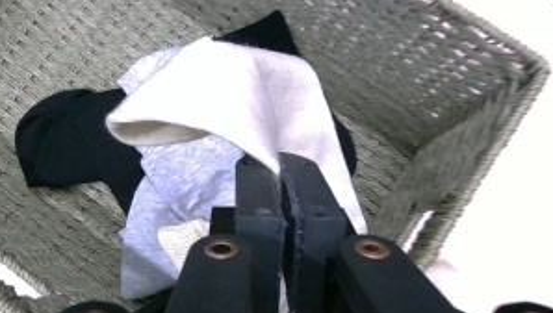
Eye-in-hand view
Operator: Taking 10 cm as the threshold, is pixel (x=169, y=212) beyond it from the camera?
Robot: Yes
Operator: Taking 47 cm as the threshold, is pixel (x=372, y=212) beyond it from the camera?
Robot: No
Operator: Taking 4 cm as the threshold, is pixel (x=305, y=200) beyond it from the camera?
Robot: Yes
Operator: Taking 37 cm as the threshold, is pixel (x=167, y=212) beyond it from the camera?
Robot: No
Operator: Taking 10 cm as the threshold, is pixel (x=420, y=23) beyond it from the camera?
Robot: Yes
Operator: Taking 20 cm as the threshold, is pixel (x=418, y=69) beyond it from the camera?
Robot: Yes
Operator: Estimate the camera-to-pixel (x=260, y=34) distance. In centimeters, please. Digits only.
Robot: 31.9
